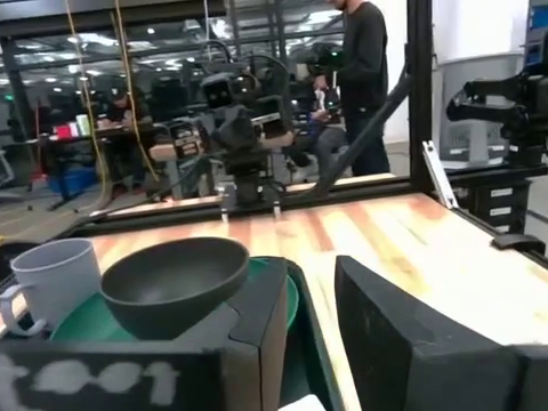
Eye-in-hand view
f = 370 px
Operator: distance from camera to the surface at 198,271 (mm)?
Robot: 445
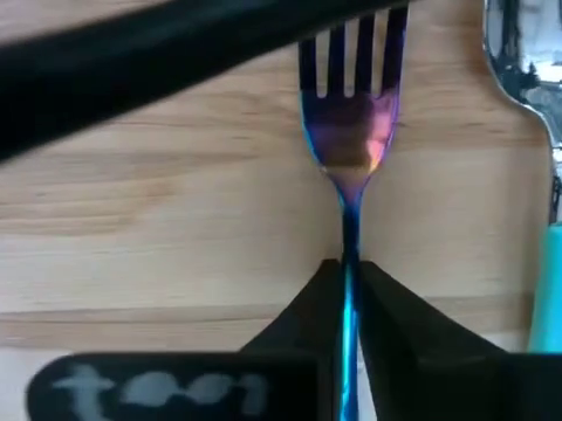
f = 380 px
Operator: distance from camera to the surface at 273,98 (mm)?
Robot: 81
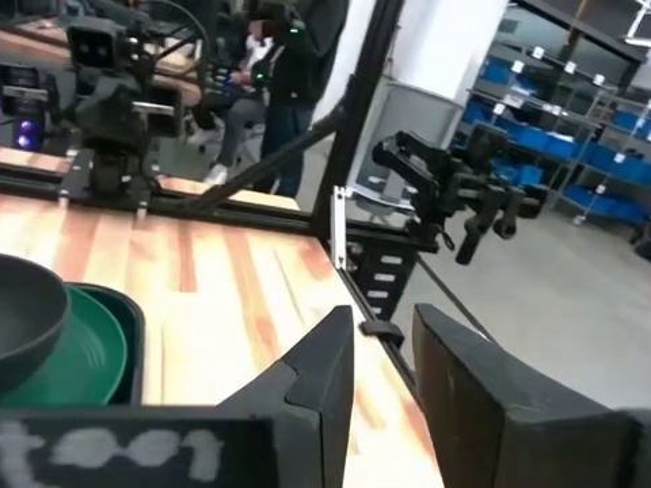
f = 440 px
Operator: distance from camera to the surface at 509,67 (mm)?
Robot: 5390
